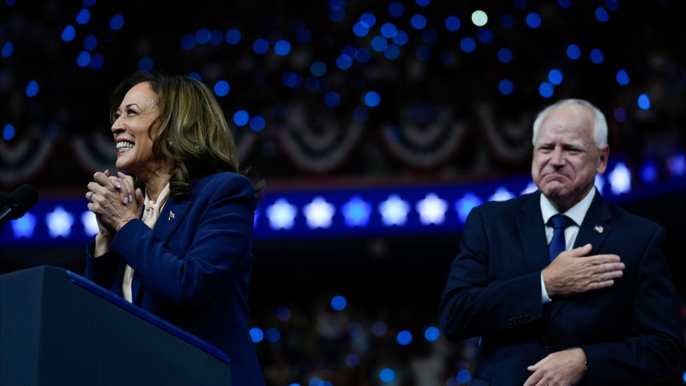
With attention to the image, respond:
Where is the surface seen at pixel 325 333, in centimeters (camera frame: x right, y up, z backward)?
(-21, -166, -2248)

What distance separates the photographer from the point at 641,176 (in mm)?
19187

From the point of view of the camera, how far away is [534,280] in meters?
5.09

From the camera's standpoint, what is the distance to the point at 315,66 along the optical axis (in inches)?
984

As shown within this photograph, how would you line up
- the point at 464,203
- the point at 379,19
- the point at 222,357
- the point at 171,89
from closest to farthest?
the point at 222,357 → the point at 171,89 → the point at 464,203 → the point at 379,19

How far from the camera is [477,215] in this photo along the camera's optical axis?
18.5 feet

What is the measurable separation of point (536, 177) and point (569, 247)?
22 centimetres

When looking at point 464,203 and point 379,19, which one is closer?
point 464,203

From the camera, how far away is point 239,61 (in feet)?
81.2

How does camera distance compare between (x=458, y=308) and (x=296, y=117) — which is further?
(x=296, y=117)

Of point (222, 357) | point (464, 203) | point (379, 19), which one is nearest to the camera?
point (222, 357)

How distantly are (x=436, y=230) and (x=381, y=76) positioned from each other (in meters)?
2.57

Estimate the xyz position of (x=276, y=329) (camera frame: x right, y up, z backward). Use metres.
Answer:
(-0.87, -1.78, -24.73)

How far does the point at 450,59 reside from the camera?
25844mm

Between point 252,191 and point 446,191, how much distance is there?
1749 centimetres

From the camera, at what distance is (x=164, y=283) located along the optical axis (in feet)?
13.1

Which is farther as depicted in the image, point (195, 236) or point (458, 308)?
point (458, 308)

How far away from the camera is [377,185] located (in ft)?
72.6

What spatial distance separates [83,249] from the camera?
73.1ft

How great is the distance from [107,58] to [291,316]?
4.19 meters

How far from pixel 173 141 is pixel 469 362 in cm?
1592

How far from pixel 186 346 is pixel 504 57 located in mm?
21759

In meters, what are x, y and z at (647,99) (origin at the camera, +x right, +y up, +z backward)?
(3.05, 0.93, -19.03)
